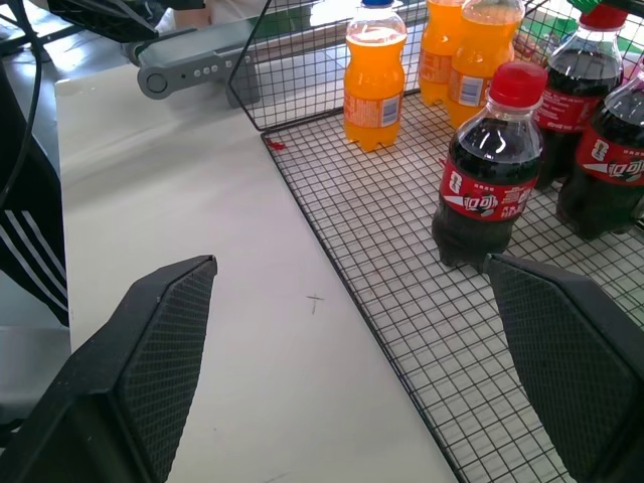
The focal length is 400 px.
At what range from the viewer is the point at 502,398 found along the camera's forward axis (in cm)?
25.6

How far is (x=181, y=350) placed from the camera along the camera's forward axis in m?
0.077

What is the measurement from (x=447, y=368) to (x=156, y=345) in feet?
0.808

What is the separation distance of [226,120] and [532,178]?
0.368m

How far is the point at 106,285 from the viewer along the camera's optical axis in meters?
0.337

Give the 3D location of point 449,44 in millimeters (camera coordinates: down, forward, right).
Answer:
(-214, 431, 144)

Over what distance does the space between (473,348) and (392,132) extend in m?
0.245

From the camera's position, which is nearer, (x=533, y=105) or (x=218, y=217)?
(x=533, y=105)

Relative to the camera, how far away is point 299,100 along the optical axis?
52.6 centimetres

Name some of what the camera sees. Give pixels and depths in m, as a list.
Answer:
- cola bottle (490, 172): 0.253 m

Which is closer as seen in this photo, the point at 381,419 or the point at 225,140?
the point at 381,419

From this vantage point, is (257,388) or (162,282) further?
(257,388)

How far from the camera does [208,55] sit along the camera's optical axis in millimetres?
463

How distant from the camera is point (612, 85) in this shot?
30.1cm

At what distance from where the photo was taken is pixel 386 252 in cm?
34.5

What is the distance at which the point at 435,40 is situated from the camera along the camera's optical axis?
438mm

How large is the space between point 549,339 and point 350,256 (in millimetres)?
268

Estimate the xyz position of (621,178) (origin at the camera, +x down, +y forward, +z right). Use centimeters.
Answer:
(-4.5, 28.6, 22.1)
